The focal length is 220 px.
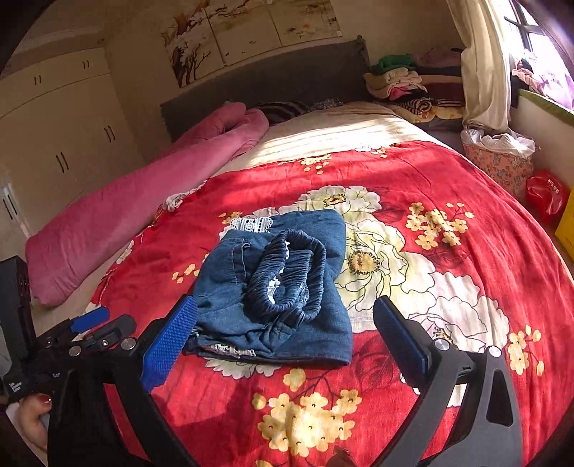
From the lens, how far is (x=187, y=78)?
1.737m

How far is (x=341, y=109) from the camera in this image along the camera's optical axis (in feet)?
4.238

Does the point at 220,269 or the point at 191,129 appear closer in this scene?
the point at 220,269

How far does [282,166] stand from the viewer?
602 millimetres

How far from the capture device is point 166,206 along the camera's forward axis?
583 mm

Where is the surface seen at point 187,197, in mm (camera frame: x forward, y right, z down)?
(613, -295, -116)

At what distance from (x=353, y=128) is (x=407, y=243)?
0.717 m

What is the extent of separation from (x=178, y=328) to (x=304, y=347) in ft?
0.400

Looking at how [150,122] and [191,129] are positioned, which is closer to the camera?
[191,129]

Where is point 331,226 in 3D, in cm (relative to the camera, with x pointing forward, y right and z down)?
(28.5, 6.1, -1.2)

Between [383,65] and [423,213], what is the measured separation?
156.0 cm

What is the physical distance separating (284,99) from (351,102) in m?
0.576

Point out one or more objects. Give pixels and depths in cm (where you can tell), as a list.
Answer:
- flowered bin [498,161]
- rolled pink blanket [143,201]: 60.4 cm
- grey headboard [272,79]: 159.3 cm
- red bag [545,194]

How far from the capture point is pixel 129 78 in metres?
1.679

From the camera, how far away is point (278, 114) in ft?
4.732

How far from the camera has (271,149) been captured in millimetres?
838

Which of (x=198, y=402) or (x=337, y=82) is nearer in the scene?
(x=198, y=402)

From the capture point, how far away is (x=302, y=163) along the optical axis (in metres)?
0.578
